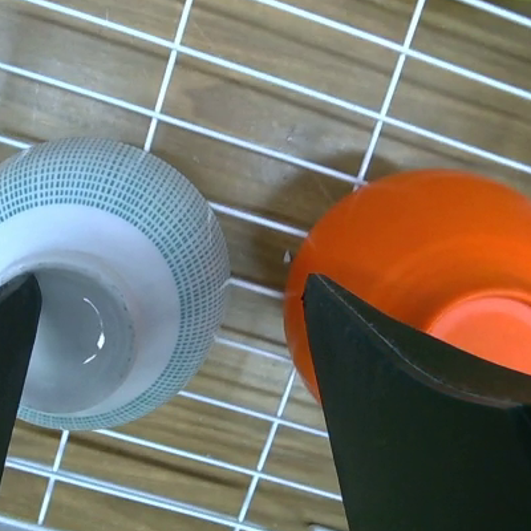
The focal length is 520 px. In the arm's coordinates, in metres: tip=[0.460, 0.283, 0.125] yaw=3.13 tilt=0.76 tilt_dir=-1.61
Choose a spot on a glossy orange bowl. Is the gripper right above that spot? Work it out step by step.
Glossy orange bowl: pixel (448, 250)
Spot straight below the gripper: (170, 271)
Gap right in the picture ≈ 0.087 m
Gap up in the picture ≈ 0.006 m
Picture right, in the arm's axes = (cos(yaw), sin(yaw)) = (cos(3.13), sin(3.13)) = (-1.000, 0.012)
Picture up, in the arm's axes = (-sin(yaw), cos(yaw)) = (-0.012, -1.000)
Move = gap right · picture right + gap up · picture up = 0.087 · (-1.000, 0.012) + 0.006 · (-0.012, -1.000) = (-0.087, -0.005) m
Goal = tip + move = (0.460, 0.283) + (-0.087, -0.005) = (0.373, 0.278) m
Distance to move = √((-0.087)² + (-0.005)²) = 0.087 m
Lined up (within 0.02 m)? 0.087 ≥ 0.02, so no
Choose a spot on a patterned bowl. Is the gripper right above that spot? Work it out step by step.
Patterned bowl: pixel (121, 242)
Spot straight below the gripper: (170, 271)
Gap right in the picture ≈ -0.015 m
Gap up in the picture ≈ 0.011 m
Picture right, in the arm's axes = (cos(yaw), sin(yaw)) = (cos(3.13), sin(3.13)) = (-1.000, 0.012)
Picture up, in the arm's axes = (-sin(yaw), cos(yaw)) = (-0.012, -1.000)
Move = gap right · picture right + gap up · picture up = -0.015 · (-1.000, 0.012) + 0.011 · (-0.012, -1.000) = (0.015, -0.011) m
Goal = tip + move = (0.460, 0.283) + (0.015, -0.011) = (0.475, 0.272) m
Distance to move = √(0.015² + (-0.011)²) = 0.019 m
Lined up (within 0.02 m)? 0.019 < 0.02, so yes
